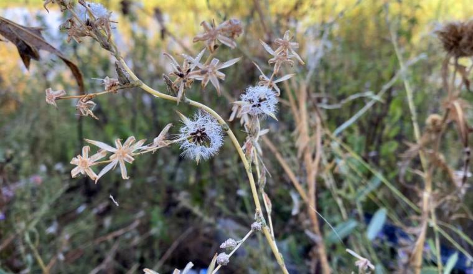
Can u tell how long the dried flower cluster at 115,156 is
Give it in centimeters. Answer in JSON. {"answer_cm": 3.4}
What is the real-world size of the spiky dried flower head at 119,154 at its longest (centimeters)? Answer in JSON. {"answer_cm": 2.2}
